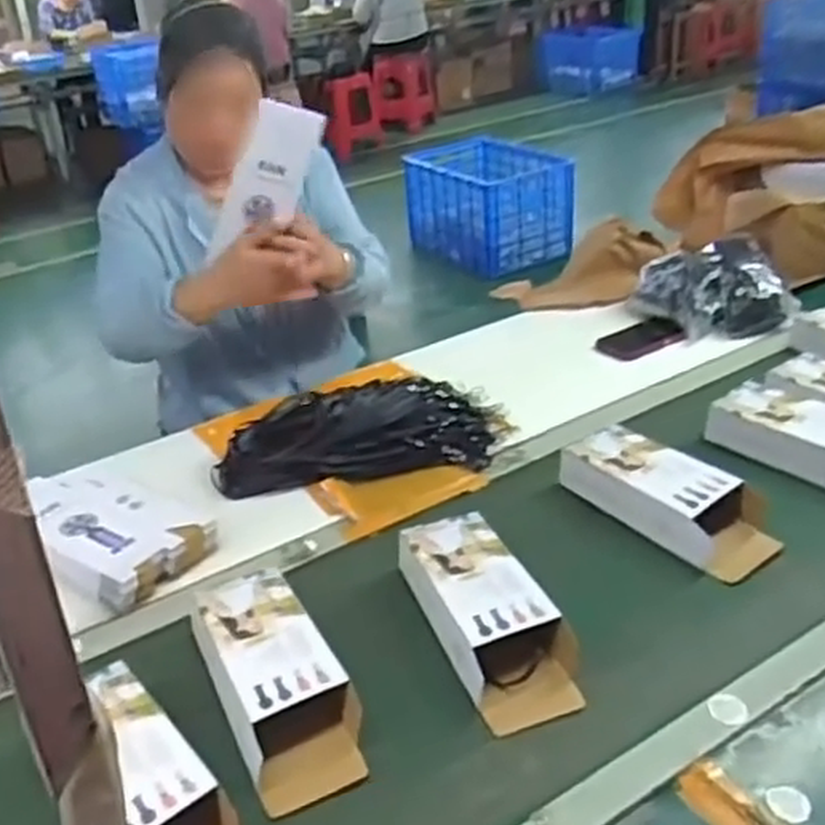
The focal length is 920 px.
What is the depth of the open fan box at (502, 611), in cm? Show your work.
Edges: (440, 519), (550, 720)
Actual size ≈ 23.5 cm
Size in pixels = sqrt((550 - 440)^2 + (720 - 519)^2) = 229 px
Distance = focal length * actual size / size in pixels = 920 * 23.5 / 229 = 94.4 cm
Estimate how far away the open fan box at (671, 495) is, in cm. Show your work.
Edges: (579, 442), (773, 558)
Actual size ≈ 26.7 cm
Size in pixels = sqrt((773 - 579)^2 + (558 - 442)^2) = 226 px
Distance = focal length * actual size / size in pixels = 920 * 26.7 / 226 = 108.7 cm
